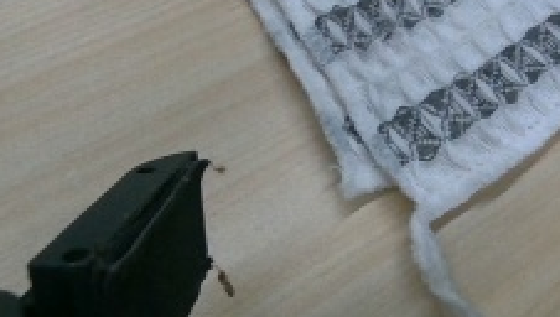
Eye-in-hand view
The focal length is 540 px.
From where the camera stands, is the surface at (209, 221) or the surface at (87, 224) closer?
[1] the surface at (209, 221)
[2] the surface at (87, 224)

2

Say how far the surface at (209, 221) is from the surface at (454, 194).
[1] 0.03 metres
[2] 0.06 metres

2

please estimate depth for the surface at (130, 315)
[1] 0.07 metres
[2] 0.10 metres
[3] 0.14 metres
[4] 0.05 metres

1

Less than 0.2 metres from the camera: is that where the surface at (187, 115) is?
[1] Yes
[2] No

1

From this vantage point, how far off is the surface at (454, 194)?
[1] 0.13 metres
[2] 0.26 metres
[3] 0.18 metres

1

